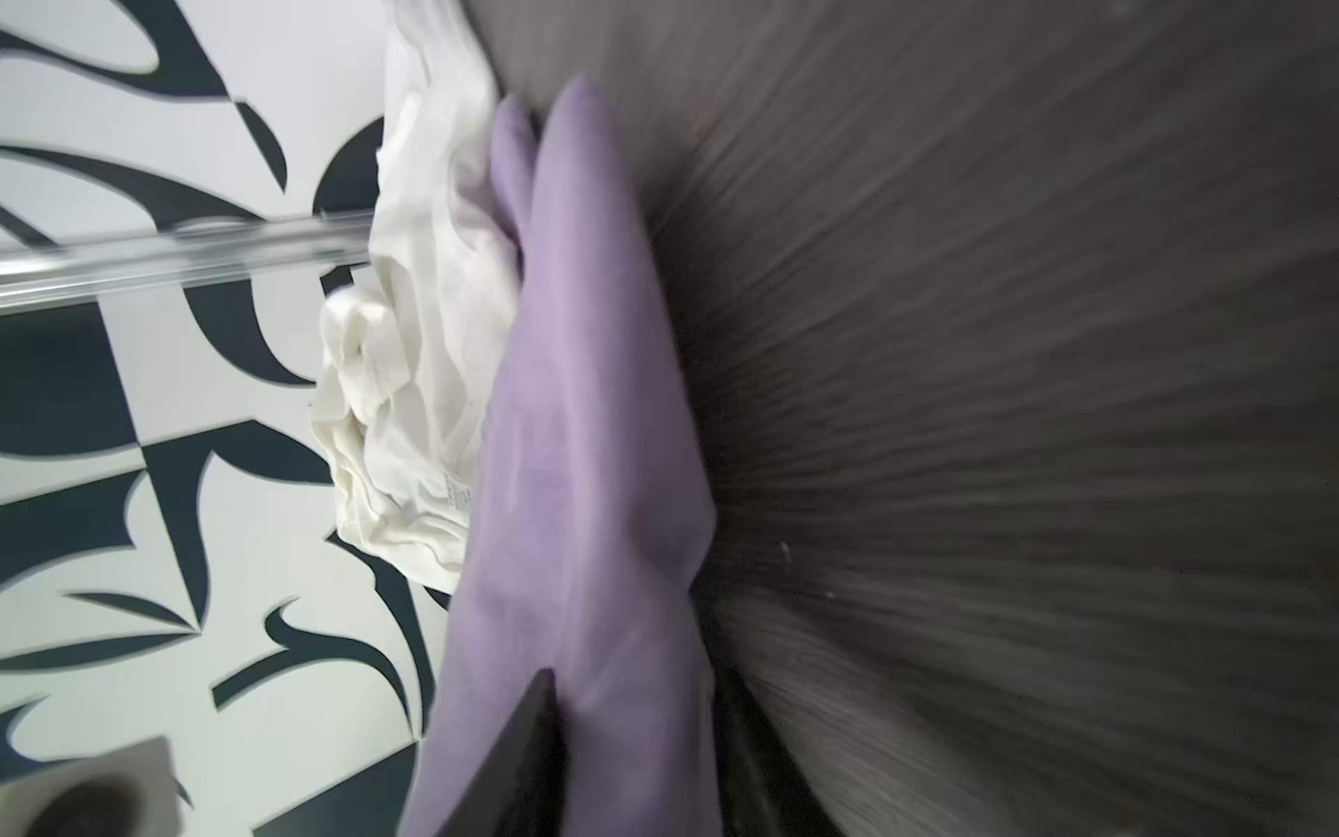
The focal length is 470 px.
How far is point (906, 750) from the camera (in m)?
0.088
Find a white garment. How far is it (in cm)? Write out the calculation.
Position in the image: (405, 363)
Opposite edges: (367, 552), (475, 38)
Size in the image = sqrt((475 - 367)**2 + (552 - 38)**2) = 525 px
True size ~ 24.5 cm
Distance from the camera = focal length * true size / size in the image = 470 * 24.5 / 525 = 21.9 cm
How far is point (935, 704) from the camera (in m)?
0.079
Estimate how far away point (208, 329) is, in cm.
44.6
